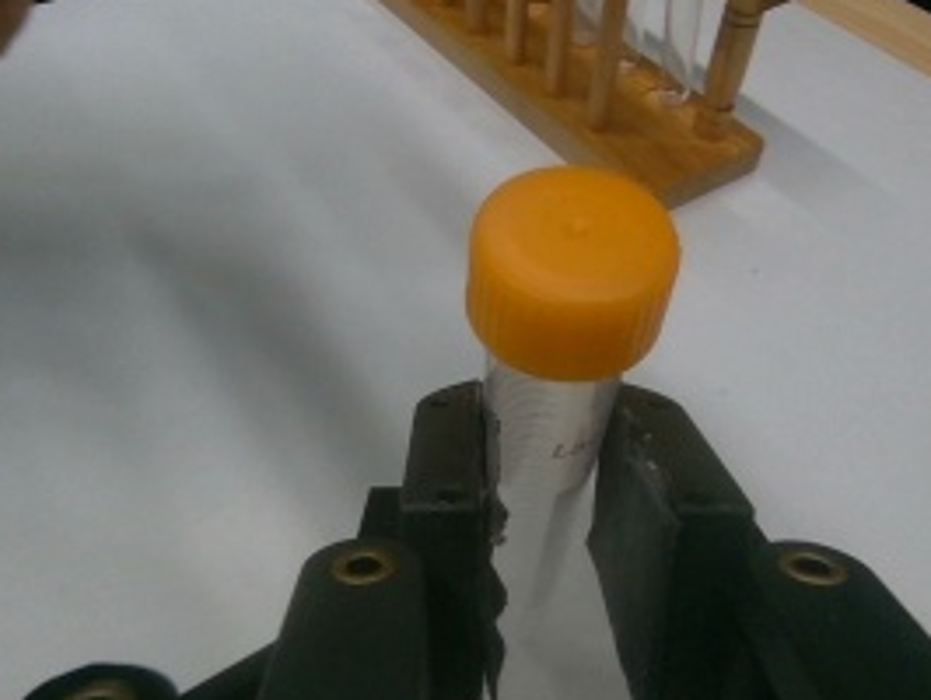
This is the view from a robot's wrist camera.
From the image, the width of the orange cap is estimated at 16 millimeters.
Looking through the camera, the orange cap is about 61 millimeters away.
